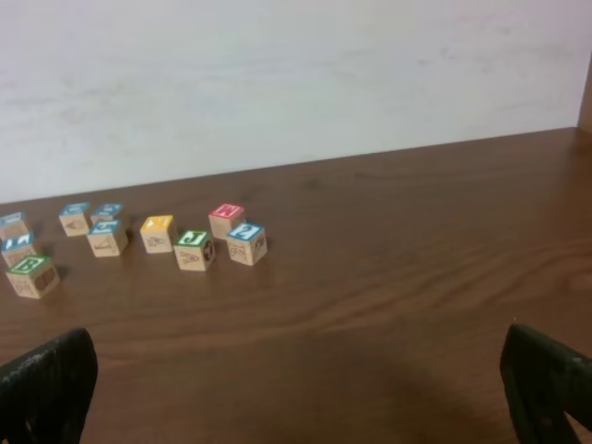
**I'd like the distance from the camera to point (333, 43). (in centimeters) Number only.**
56.4

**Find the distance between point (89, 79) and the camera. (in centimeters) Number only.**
53.1

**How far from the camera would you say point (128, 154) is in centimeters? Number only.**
58.8

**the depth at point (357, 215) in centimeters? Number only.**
47.9

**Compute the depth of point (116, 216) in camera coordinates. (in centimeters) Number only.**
47.2

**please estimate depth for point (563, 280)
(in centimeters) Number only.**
35.4

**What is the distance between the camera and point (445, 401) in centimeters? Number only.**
26.1

